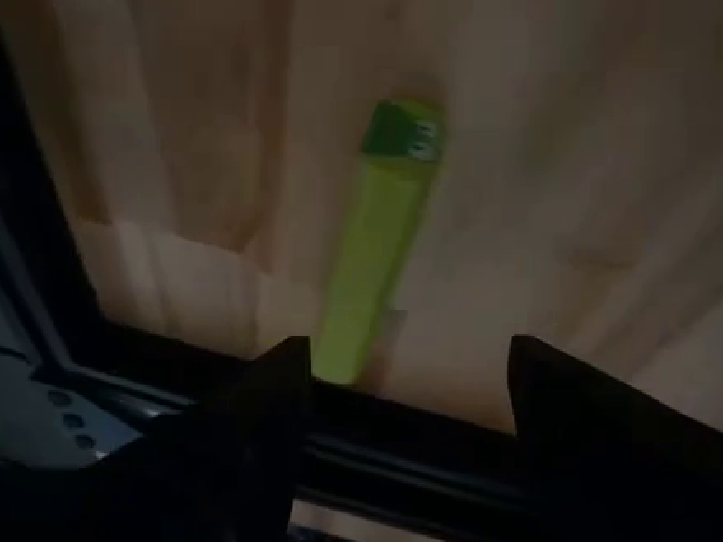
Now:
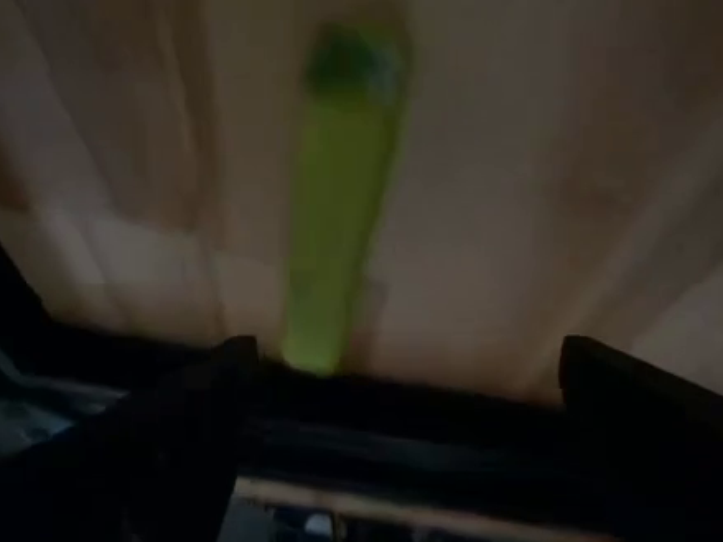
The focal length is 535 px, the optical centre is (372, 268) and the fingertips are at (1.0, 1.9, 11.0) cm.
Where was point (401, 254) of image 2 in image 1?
[422, 287]
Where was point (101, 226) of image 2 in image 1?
[165, 242]
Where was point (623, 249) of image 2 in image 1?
[617, 296]
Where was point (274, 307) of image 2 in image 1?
[305, 323]
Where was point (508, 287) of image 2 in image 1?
[513, 323]
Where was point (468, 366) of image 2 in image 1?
[472, 396]
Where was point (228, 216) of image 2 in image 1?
[276, 244]
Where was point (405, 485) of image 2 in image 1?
[404, 504]
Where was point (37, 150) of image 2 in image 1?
[124, 176]
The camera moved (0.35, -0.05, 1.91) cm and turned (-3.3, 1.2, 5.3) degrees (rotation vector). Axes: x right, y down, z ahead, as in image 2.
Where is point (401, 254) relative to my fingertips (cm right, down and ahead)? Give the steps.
Same point in image 1: (422, 287)
Lens distortion: small, but the point shifts too little to triangulate reliably
Depth: about 12.2 cm
Right of the camera = (x - centre x) * depth / focal length = (401 - 372) * 12.2 / 535 = 0.7 cm
Down from the camera = (y - centre y) * depth / focal length = (254 - 268) * 12.2 / 535 = -0.3 cm
From the fingertips = (right, down, depth) - fingertips = (0.7, -0.3, 12.2) - (1.0, 1.9, 11.0) = (-0.3, -2.2, 1.2) cm
Between the fingers? no
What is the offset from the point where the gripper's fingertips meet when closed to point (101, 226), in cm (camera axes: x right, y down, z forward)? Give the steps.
Same point in image 1: (165, 242)
Lens distortion: small
Corrected for the turn = (165, 242) rotated by (3.3, -1.2, -5.3) degrees = (148, 231)
Disparity in x = 148 - 101 = 47 px
Pixels from centre = 148 - 372 = -224 px
Depth = (focal length * move right - pixels from centre * move ahead) / disparity = (535 * 0.35 - (-224) * 1.91) / 47 = (187.25 - (-427.84)) / 47 = 615.09 / 47 = 13.1 cm
Right of the camera = (x - centre x) * depth / focal length = (101 - 372) * 13.1 / 535 = -6.6 cm
Down from the camera = (y - centre y) * depth / focal length = (226 - 268) * 13.1 / 535 = -1.0 cm
From the fingertips = (right, down, depth) - fingertips = (-6.6, -1.0, 13.1) - (1.0, 1.9, 11.0) = (-7.6, -2.9, 2.1) cm
Between the fingers? no
